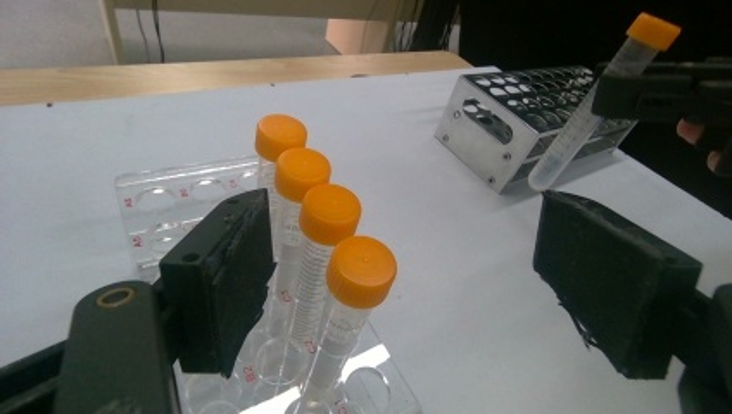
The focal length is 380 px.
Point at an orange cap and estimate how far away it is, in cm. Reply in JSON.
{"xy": [361, 266], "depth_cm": 11.3}
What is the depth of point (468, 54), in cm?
146.5
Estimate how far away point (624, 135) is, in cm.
46.7
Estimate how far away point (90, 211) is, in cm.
24.6
